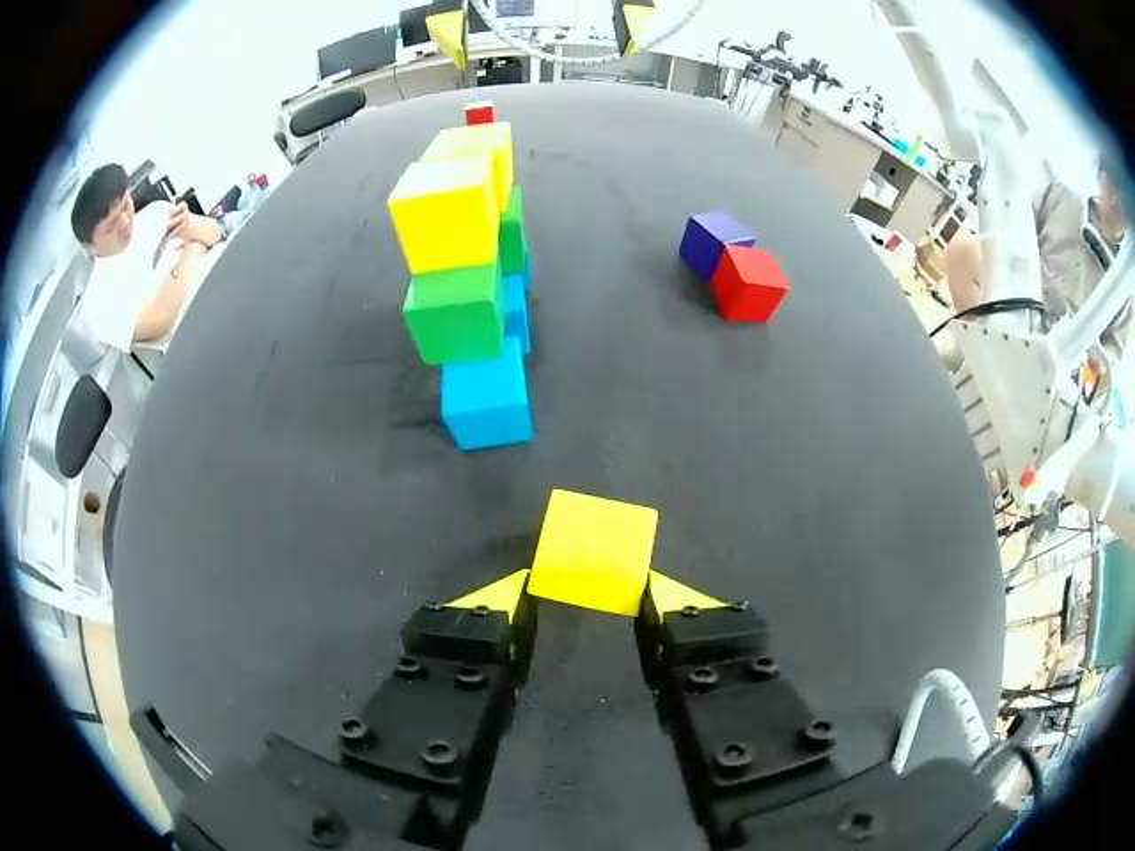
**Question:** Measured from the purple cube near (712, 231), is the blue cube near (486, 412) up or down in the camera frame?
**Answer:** Down.

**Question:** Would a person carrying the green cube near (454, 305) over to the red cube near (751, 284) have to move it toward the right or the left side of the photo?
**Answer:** Right.

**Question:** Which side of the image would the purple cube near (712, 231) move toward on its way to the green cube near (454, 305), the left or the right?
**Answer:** Left.

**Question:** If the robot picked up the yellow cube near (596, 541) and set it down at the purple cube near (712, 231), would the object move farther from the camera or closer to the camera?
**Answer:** Farther.

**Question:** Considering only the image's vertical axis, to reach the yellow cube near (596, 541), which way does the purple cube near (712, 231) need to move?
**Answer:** Down.

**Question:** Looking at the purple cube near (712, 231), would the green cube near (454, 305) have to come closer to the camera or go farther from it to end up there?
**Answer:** Farther.

